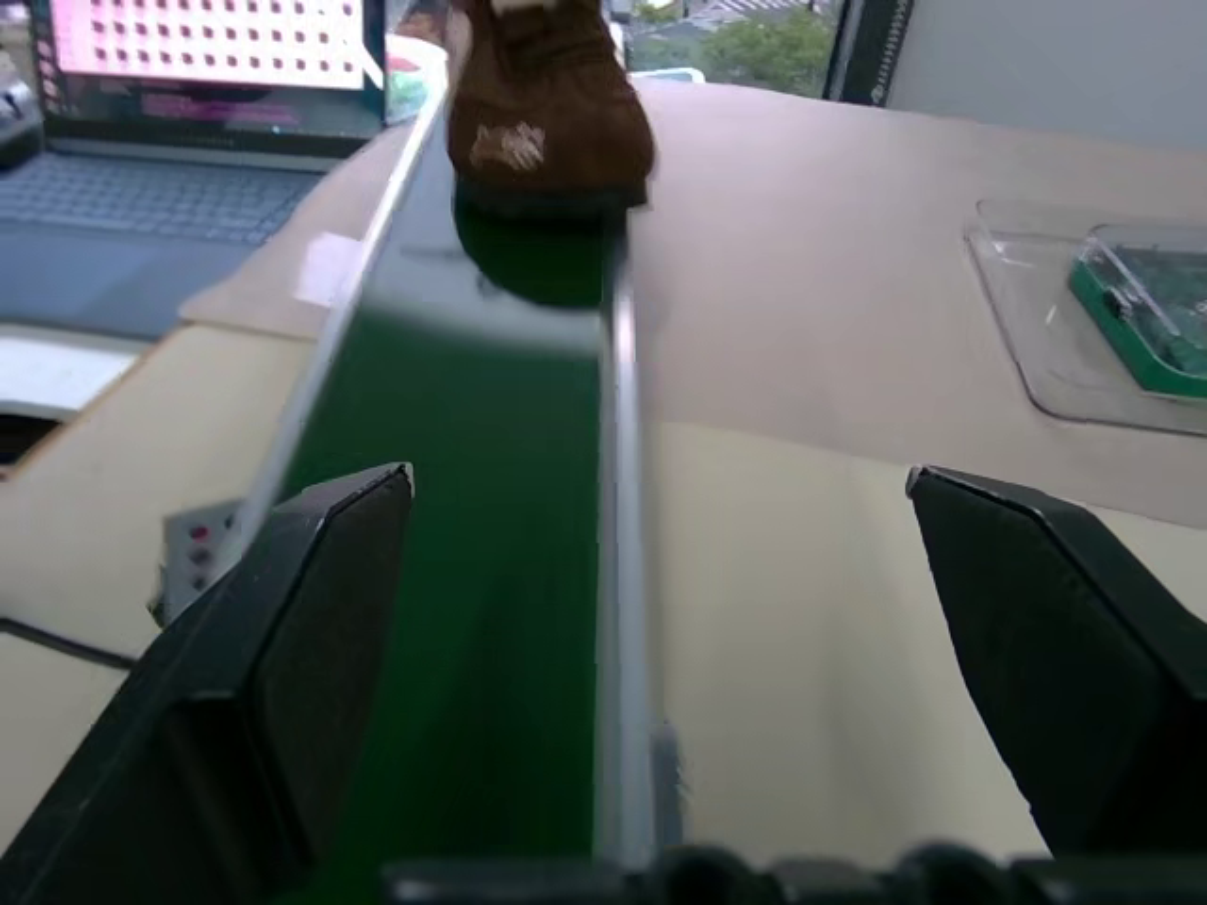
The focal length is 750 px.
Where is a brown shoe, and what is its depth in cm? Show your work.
Pixel: (551, 140)
Opposite edges: (451, 109), (642, 109)
Span in the image = 642 - 451 = 191 px
Real span ≈ 7.9 cm
Depth = focal length * real span / span in the image = 750 * 7.9 / 191 = 31.0 cm
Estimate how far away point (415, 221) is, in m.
0.298
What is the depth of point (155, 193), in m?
0.603
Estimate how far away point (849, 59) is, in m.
0.796
